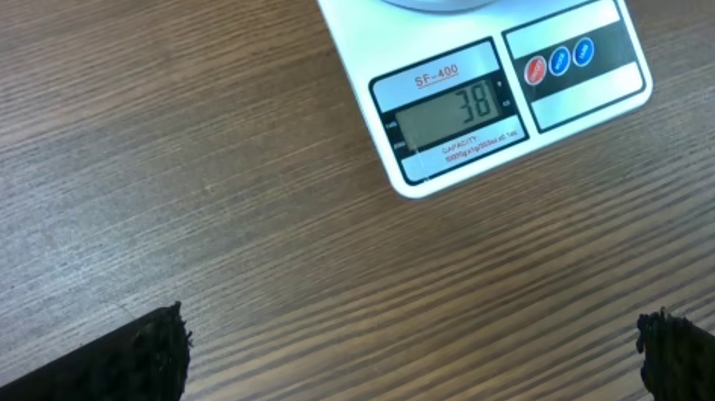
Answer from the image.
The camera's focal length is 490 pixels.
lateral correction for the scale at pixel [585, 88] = Right.
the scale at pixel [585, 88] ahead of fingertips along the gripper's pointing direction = 7.0 in.
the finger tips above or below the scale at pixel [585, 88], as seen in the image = Below.
